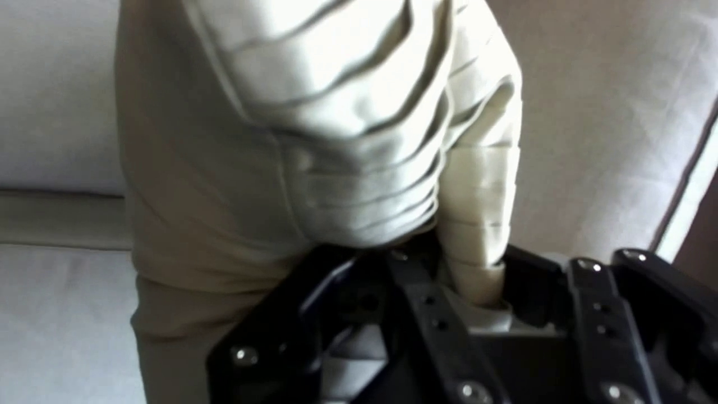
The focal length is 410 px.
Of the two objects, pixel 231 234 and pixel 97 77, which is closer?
pixel 231 234

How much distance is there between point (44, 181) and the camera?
421mm

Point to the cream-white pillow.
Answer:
(348, 111)

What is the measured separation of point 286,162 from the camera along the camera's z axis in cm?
9.8

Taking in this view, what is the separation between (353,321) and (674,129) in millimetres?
434

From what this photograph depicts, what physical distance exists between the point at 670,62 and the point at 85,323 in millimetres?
637

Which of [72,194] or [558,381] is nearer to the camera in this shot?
[558,381]

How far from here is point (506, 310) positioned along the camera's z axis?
5.03 inches

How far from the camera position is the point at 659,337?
0.10 meters

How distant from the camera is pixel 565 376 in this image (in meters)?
0.08

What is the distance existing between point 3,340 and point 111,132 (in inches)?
8.85

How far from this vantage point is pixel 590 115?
0.42m

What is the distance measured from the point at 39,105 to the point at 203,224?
15.96 inches

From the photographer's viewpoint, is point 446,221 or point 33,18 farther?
point 33,18

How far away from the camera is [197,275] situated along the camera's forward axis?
0.390 feet

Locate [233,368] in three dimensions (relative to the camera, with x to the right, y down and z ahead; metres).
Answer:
(-0.026, 0.033, 0.081)

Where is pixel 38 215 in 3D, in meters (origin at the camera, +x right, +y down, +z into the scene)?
(-0.326, 0.013, 0.415)

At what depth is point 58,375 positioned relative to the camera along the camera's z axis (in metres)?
0.43
